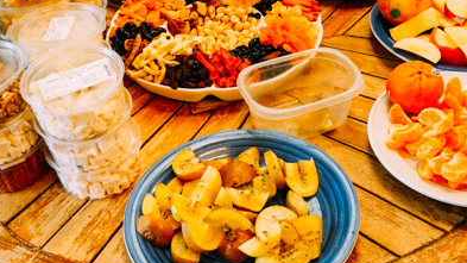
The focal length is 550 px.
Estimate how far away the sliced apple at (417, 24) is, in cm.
136.2
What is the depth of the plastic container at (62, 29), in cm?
112.9
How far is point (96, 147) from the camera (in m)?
0.971
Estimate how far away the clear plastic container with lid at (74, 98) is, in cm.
94.2
